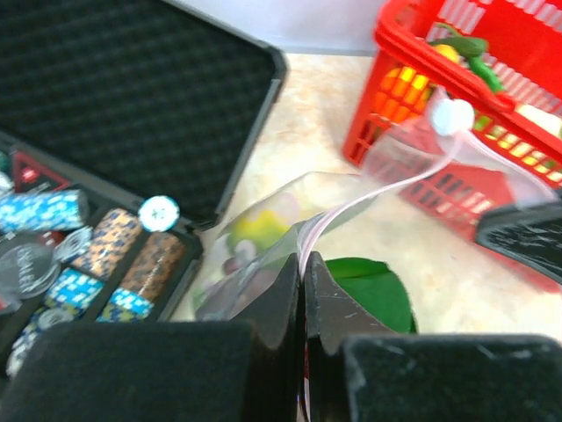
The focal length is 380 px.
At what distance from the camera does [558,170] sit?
14.24 inches

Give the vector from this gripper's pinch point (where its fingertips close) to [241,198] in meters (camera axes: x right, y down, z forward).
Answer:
(-0.062, -0.037, 0.368)

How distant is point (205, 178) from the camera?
0.435 meters

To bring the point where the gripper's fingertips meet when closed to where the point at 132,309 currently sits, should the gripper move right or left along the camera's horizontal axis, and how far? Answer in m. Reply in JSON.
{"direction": "left", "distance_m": 0.149}

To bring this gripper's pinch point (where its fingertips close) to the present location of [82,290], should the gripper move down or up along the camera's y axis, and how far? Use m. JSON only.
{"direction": "down", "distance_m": 0.055}

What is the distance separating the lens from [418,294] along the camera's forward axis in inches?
19.77

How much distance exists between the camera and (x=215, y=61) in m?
0.413

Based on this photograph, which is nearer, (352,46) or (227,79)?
(227,79)

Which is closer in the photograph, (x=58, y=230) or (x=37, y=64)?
(x=58, y=230)

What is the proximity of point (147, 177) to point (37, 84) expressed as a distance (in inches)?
6.23

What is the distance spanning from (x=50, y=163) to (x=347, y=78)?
0.471 metres

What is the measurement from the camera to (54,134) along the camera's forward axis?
441 mm

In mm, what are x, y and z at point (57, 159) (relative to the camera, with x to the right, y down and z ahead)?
(-244, -56, 429)

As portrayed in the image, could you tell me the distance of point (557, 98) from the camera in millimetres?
577

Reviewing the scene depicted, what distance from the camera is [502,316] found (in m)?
0.512

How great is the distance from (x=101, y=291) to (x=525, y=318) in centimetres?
54.7

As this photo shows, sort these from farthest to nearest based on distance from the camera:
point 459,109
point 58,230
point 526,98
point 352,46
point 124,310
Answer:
point 352,46 → point 526,98 → point 58,230 → point 124,310 → point 459,109

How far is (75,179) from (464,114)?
0.402 meters

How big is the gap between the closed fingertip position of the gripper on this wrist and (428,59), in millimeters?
290

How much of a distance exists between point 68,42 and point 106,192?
16.8cm

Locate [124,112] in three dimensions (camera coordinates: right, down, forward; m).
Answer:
(-0.174, -0.110, 0.433)

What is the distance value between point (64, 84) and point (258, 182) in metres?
0.252

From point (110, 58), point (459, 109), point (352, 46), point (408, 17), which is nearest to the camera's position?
point (459, 109)

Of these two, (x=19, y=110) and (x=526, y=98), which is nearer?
(x=19, y=110)

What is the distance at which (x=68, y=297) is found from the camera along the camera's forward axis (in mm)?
359

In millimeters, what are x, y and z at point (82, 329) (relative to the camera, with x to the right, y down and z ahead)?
(-17, 10, 35)

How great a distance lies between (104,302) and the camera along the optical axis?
0.372 m
